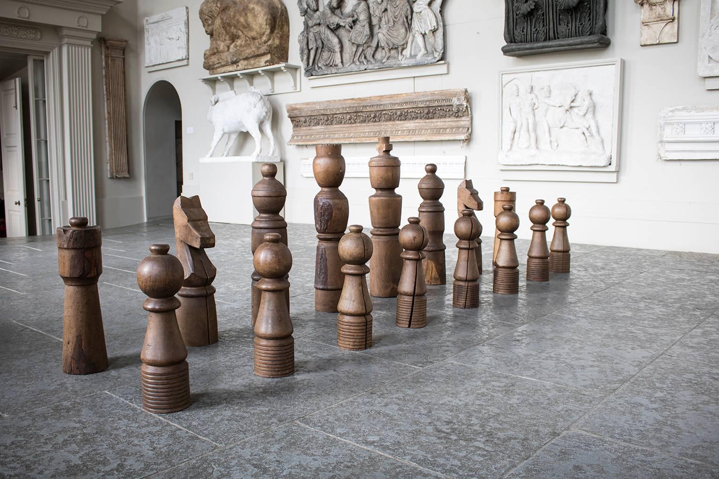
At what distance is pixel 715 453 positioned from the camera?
1.46 meters

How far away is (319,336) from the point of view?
8.21 ft

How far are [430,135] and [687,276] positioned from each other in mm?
3805

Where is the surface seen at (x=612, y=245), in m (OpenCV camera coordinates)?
(2.52, 0.06, 6.09)

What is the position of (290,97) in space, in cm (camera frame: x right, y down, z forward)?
(-98, -202, 872)

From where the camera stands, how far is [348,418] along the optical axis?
166 centimetres

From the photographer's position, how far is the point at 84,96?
941 centimetres

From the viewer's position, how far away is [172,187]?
36.6 ft

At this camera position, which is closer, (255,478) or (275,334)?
(255,478)

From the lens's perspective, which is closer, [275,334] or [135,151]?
[275,334]

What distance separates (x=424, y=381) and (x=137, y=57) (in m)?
10.2

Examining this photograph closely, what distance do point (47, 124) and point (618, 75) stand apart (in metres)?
7.95

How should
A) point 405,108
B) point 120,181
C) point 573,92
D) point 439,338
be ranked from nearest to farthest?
point 439,338, point 573,92, point 405,108, point 120,181

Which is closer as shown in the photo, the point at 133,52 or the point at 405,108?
the point at 405,108

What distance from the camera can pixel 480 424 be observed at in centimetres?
162

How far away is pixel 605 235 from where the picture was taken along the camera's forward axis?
6.16 m

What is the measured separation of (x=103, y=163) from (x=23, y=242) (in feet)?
13.4

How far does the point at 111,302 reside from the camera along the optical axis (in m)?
3.22

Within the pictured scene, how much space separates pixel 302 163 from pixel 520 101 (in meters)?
3.29

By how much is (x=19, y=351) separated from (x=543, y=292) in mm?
2529

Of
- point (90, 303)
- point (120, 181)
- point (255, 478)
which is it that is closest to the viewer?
point (255, 478)

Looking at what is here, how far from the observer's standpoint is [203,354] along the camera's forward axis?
7.41ft

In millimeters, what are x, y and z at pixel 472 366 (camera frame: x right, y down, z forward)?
(388, 438, 2100)
